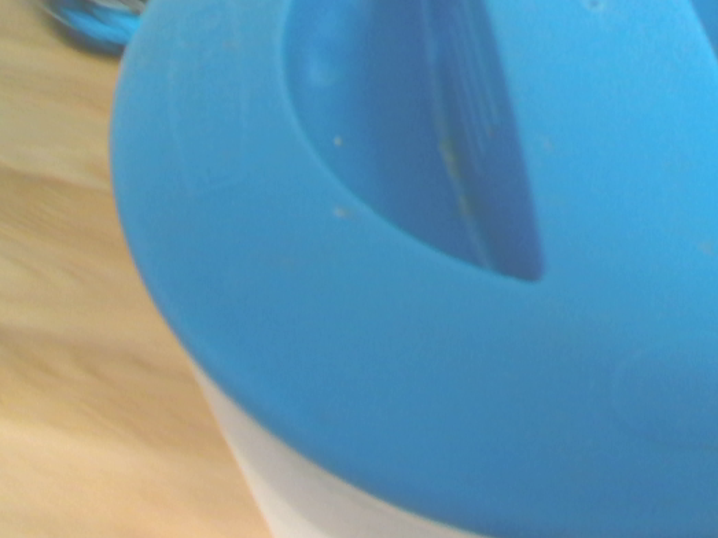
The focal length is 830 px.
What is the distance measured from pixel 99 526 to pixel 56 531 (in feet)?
0.062

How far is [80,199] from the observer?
18.75 inches

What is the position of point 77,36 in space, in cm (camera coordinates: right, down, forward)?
(-18.2, -15.0, 54.2)

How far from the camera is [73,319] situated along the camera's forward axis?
43.9cm

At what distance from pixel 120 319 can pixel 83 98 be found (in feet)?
0.503

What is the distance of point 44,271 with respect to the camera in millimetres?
451

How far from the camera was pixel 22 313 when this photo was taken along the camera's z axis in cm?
43.9

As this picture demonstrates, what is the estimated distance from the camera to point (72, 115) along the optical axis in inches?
19.76

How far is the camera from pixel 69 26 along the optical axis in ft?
1.771

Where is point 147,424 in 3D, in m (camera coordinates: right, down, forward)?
(-0.105, 0.077, 0.412)

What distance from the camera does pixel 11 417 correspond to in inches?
16.11

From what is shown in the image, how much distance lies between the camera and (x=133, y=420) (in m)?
0.411

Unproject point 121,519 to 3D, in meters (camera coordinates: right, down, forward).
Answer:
(-0.112, 0.118, 0.391)

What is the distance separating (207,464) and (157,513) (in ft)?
0.106

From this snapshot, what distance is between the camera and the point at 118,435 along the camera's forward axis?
0.407 m
